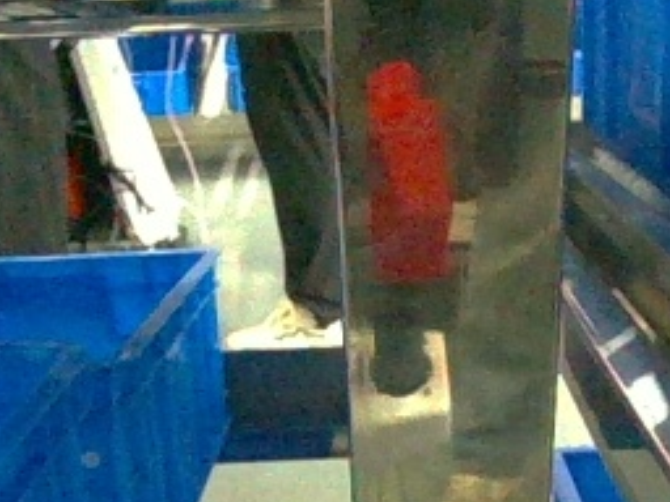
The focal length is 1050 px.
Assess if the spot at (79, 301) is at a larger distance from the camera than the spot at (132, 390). Yep.
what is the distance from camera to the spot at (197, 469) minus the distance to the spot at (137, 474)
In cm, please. 19.7 cm.
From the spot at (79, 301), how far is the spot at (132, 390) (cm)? 43.1 cm.
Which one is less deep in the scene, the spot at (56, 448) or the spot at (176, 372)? The spot at (56, 448).
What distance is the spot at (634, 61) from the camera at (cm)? 80.2 cm.
